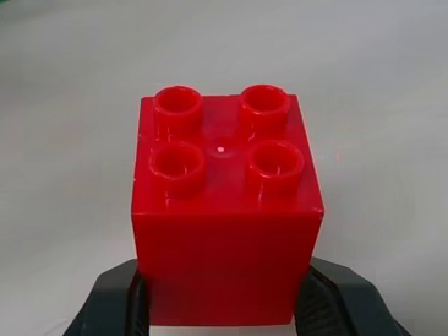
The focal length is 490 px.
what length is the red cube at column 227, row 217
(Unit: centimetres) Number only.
4.4
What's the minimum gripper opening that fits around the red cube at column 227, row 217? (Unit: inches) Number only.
1.2
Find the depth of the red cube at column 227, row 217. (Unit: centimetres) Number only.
7.7
